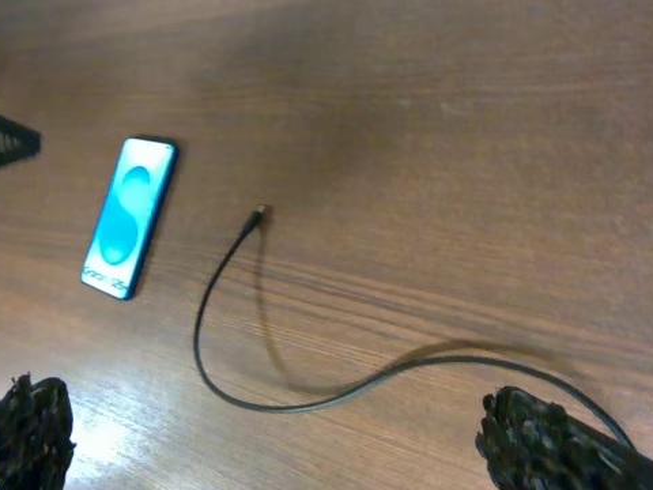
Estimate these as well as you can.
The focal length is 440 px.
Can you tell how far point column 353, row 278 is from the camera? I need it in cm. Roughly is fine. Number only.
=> 33
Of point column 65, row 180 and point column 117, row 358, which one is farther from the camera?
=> point column 65, row 180
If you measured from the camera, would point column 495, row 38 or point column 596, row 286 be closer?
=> point column 596, row 286
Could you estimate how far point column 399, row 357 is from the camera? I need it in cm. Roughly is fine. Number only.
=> 31
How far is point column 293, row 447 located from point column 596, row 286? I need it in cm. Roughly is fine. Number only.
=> 23
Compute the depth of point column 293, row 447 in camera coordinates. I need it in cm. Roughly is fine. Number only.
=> 32
